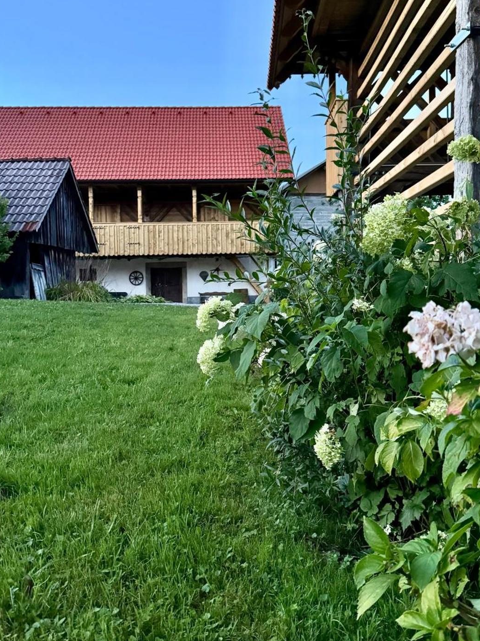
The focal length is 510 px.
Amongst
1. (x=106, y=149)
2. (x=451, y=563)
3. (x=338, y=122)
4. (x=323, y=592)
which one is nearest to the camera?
(x=451, y=563)

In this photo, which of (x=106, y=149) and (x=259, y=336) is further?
(x=106, y=149)

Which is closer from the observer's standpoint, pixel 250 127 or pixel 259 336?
pixel 259 336

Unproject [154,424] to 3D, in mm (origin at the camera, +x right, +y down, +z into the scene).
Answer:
(-516, 618, 3108)

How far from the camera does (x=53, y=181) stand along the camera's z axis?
13284 mm

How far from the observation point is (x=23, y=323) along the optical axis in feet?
20.6

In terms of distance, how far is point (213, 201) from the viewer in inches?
70.5

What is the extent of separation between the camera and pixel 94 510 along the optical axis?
2.03m

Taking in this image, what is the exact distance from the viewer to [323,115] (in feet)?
5.77

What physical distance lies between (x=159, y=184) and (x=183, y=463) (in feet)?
52.4

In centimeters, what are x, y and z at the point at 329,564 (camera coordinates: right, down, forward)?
(30, 80, 173)

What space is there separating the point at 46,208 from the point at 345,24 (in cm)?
923

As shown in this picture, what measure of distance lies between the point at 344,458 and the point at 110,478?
3.70 feet

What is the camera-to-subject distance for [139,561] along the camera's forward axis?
174cm

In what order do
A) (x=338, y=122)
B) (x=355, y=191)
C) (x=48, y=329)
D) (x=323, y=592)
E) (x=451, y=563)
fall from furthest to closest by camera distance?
(x=48, y=329)
(x=338, y=122)
(x=355, y=191)
(x=323, y=592)
(x=451, y=563)

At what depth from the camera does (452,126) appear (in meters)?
3.06

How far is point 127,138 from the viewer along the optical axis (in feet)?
61.4

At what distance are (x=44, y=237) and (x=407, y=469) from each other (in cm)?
1296

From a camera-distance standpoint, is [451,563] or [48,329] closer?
[451,563]

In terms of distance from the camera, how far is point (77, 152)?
1799cm

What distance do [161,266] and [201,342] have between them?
41.1 feet

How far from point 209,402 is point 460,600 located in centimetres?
253

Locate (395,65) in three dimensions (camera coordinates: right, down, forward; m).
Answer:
(1.35, -2.22, 4.22)
